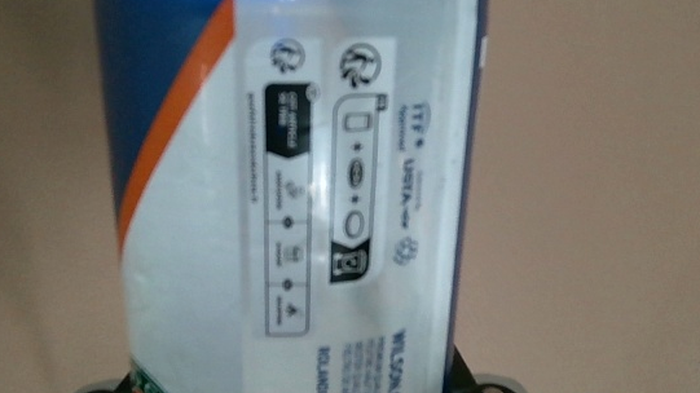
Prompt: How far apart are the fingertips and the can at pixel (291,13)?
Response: roughly 12 centimeters

